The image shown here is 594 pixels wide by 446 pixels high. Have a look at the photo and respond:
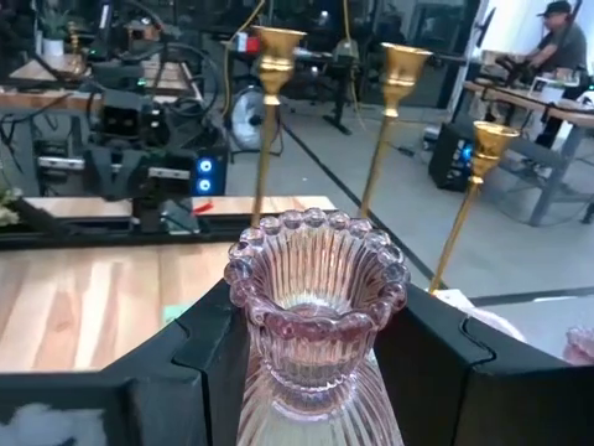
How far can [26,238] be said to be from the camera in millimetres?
612

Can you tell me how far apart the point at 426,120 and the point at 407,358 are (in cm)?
556.6

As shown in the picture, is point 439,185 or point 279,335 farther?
point 439,185

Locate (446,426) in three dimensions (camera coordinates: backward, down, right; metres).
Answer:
(-0.068, 0.034, 0.025)

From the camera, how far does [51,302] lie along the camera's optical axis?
0.526m

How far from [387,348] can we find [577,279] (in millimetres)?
2966

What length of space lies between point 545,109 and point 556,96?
9.70 inches

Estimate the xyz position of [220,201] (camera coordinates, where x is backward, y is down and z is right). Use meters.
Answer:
(-0.839, -0.045, -0.160)

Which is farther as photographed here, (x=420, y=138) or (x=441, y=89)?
(x=441, y=89)

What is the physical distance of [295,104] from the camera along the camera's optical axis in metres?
5.252

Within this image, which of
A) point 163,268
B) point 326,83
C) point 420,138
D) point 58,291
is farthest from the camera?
point 326,83

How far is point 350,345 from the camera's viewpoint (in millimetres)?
84

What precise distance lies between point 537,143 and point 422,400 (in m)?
3.721

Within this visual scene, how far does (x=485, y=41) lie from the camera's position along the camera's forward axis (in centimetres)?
398.4

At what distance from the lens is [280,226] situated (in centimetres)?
10.3

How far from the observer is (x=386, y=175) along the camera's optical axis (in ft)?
11.912

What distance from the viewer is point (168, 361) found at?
0.060m
